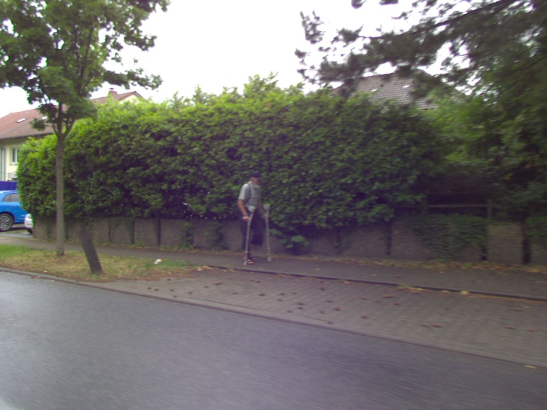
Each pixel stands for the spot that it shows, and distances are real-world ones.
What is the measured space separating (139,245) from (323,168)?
546 centimetres

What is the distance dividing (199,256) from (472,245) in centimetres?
510

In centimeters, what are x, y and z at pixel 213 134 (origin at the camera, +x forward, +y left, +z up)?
(997, 133, 150)

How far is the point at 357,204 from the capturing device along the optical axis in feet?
28.3

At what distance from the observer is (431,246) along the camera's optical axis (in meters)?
8.18

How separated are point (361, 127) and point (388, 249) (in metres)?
2.23

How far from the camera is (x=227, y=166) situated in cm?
991

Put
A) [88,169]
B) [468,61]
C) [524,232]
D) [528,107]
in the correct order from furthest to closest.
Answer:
[88,169]
[528,107]
[524,232]
[468,61]

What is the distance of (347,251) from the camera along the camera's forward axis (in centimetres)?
900

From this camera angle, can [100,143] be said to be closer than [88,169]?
Yes

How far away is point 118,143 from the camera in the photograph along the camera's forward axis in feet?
38.5

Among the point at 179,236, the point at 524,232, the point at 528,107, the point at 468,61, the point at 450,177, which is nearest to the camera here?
the point at 468,61

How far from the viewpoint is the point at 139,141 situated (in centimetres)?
1151

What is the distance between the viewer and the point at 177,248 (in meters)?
10.8

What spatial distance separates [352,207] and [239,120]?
9.96ft

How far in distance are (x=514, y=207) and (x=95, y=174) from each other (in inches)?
422

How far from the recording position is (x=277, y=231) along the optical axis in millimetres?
9137

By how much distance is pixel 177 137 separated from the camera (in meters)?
10.5

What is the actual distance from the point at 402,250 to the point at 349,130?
2315mm

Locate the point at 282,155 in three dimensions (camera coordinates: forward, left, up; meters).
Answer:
(9.15, -0.17, 0.97)

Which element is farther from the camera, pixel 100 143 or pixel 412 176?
pixel 100 143

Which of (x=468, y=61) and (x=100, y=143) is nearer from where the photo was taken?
(x=468, y=61)

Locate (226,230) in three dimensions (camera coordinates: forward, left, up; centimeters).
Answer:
(1048, 108, -56)
